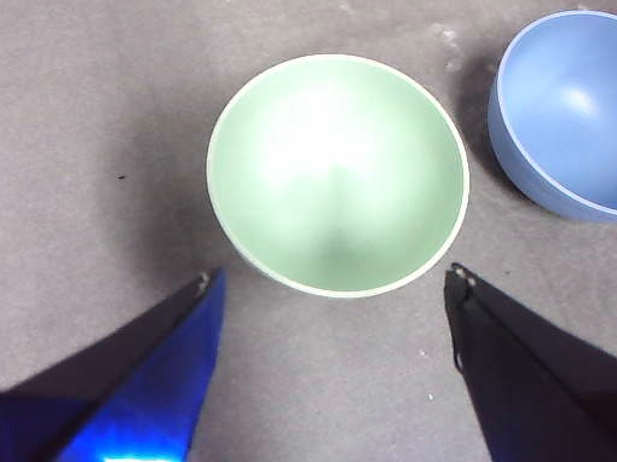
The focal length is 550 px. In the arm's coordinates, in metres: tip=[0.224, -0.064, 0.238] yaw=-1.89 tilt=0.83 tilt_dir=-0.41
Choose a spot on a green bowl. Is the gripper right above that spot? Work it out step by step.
Green bowl: pixel (336, 162)
Spot straight below the gripper: (302, 396)
Offset right in the image ≈ 0.020 m
Offset up in the image ≈ 0.152 m
Image right, in the arm's axes = (cos(yaw), sin(yaw)) = (cos(-1.89), sin(-1.89)) = (-0.314, -0.949)
Image up, in the arm's axes = (-sin(yaw), cos(yaw)) = (0.949, -0.314)
Move = offset right × image right + offset up × image up = 0.020 × (-0.314, -0.949) + 0.152 × (0.949, -0.314) = (0.138, -0.067) m
Target = tip + move = (0.224, -0.064) + (0.138, -0.067) = (0.362, -0.131) m
Length of the move = √(0.138² + (-0.067)²) = 0.153 m
Lined up (within 0.02 m)? 0.153 ≥ 0.02, so no
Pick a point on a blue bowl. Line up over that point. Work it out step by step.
Blue bowl: pixel (603, 114)
Spot straight below the gripper: (302, 396)
Offset right in the image ≈ 0.222 m
Offset up in the image ≈ 0.198 m
Image right, in the arm's axes = (cos(yaw), sin(yaw)) = (cos(-1.89), sin(-1.89)) = (-0.314, -0.949)
Image up, in the arm's axes = (-sin(yaw), cos(yaw)) = (0.949, -0.314)
Move = offset right × image right + offset up × image up = 0.222 × (-0.314, -0.949) + 0.198 × (0.949, -0.314) = (0.118, -0.273) m
Target = tip + move = (0.224, -0.064) + (0.118, -0.273) = (0.342, -0.337) m
Length of the move = √(0.118² + (-0.273)²) = 0.297 m
Lined up before moving (within 0.02 m)? 0.297 ≥ 0.02, so no
